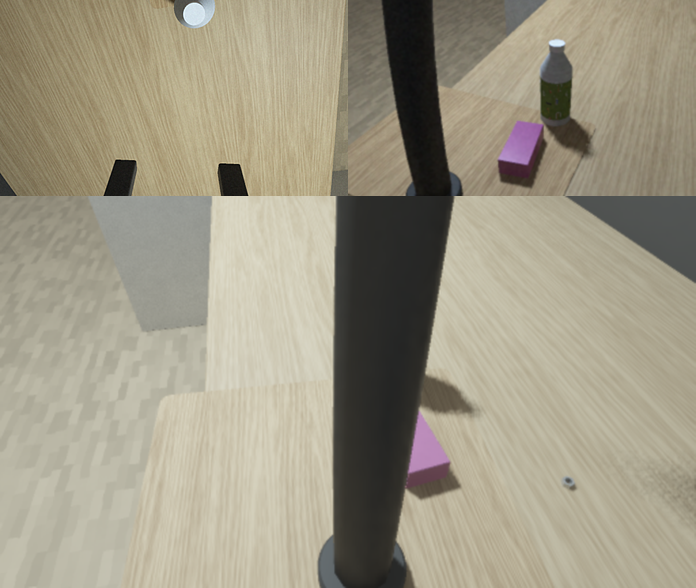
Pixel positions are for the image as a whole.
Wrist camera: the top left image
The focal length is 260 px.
- Find the gripper displacement, left-right and up-down in the camera view, that aligns it with the bottle. Use m. Just the number. Positive means left and down.
= -0.017, -0.023
- How far to go forward till I'm level with the bottle (m)? Just the number.
= 0.269
